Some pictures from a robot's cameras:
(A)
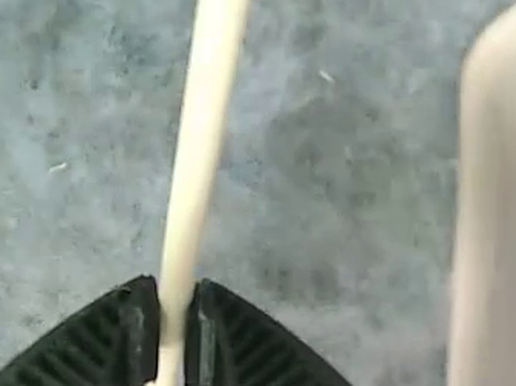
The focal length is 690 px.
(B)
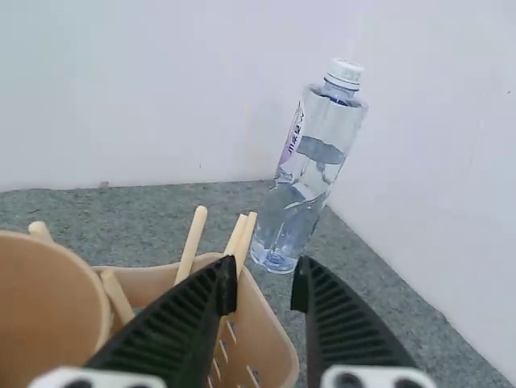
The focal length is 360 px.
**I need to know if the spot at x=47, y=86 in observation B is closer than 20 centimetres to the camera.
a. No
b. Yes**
a. No

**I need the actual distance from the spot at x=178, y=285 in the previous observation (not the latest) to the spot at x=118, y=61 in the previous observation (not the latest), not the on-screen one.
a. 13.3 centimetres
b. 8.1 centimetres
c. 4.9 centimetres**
c. 4.9 centimetres

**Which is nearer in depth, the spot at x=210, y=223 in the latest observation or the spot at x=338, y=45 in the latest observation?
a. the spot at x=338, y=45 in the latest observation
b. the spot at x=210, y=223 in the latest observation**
b. the spot at x=210, y=223 in the latest observation

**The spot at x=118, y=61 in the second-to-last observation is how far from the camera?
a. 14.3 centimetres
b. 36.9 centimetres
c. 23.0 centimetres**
a. 14.3 centimetres

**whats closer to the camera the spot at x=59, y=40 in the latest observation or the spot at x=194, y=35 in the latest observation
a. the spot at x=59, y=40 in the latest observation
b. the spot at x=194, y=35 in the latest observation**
a. the spot at x=59, y=40 in the latest observation

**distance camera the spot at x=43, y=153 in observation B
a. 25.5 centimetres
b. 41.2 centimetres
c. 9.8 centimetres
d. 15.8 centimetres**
b. 41.2 centimetres

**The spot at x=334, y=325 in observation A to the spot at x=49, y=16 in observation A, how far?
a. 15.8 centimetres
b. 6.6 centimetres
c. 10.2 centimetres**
c. 10.2 centimetres

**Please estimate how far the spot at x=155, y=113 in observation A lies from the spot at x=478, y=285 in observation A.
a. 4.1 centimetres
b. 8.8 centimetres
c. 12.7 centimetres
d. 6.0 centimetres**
b. 8.8 centimetres

